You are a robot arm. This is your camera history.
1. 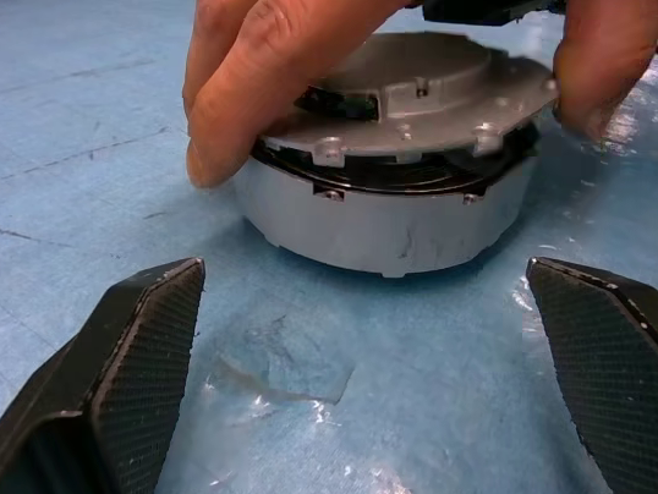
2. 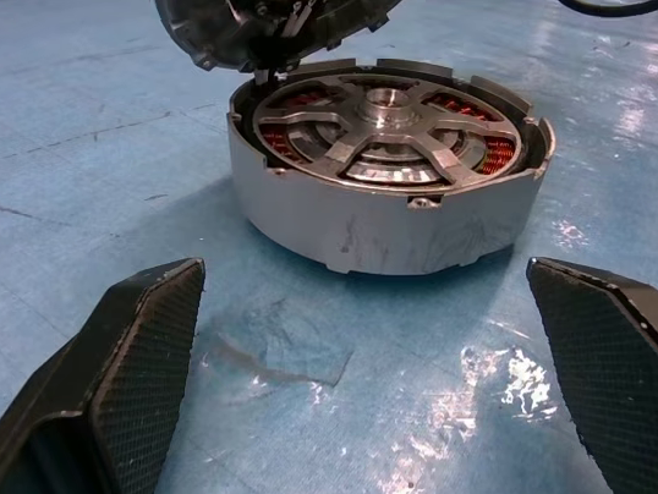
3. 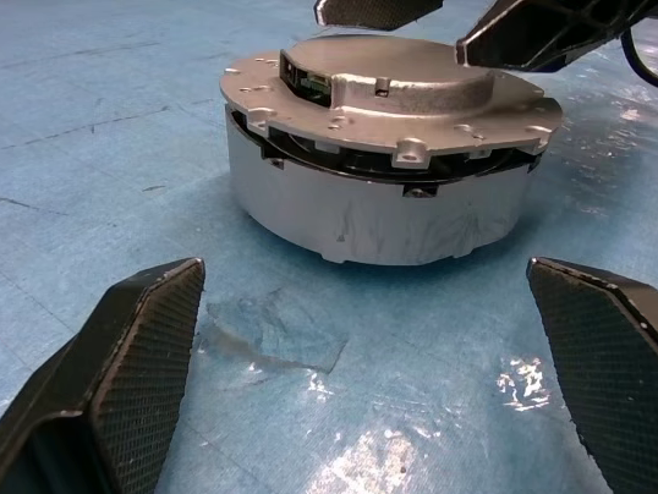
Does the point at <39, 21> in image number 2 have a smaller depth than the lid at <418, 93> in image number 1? No
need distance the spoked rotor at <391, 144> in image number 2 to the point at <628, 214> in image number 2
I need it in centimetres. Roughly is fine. 9
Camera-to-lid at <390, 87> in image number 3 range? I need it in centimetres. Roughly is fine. 11
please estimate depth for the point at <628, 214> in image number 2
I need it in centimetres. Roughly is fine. 17
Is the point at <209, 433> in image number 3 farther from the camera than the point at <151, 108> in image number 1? No
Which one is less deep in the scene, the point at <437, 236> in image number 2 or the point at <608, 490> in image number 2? point at <608, 490> in image number 2
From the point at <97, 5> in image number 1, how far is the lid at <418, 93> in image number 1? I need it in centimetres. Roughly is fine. 37
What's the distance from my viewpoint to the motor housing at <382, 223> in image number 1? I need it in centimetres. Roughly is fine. 12
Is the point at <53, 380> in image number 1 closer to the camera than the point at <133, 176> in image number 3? Yes
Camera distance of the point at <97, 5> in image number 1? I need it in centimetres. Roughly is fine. 38
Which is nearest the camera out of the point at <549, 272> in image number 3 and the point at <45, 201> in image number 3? point at <549, 272> in image number 3
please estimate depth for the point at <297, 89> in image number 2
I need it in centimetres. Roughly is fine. 16
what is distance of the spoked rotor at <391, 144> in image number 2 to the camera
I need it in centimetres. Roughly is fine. 14
